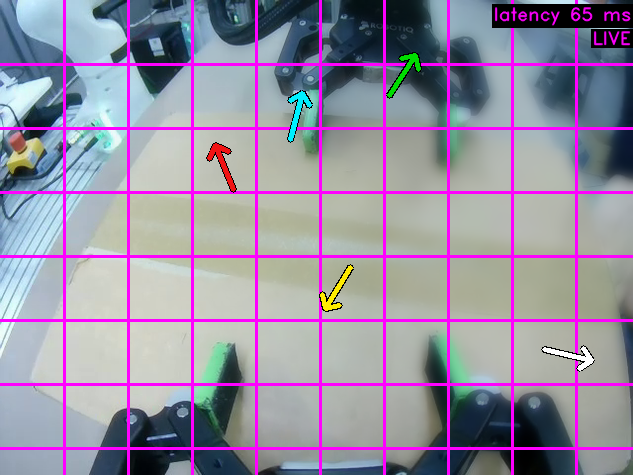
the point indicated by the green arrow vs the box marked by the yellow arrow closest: The box marked by the yellow arrow
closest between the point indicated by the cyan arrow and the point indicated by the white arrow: The point indicated by the white arrow
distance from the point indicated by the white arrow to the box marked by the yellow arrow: 0.136 meters
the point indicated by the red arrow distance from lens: 0.224 meters
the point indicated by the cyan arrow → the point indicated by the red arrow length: 0.068 meters
